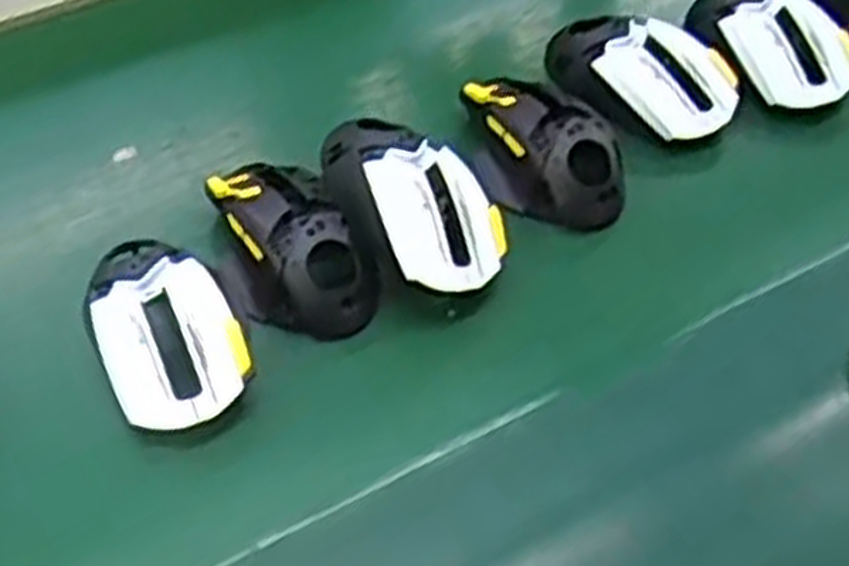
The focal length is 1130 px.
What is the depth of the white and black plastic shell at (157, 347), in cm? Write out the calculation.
Edges: (128, 241), (204, 424)
Real size ~ 9.4 cm
Size in pixels = sqrt((204 - 128)**2 + (424 - 241)**2) = 198 px
Distance = focal length * real size / size in pixels = 1130 * 9.4 / 198 = 53.6 cm
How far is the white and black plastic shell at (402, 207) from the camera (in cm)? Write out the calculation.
Edges: (351, 120), (480, 292)
Real size ~ 11.1 cm
Size in pixels = sqrt((480 - 351)**2 + (292 - 120)**2) = 215 px
Distance = focal length * real size / size in pixels = 1130 * 11.1 / 215 = 58.3 cm
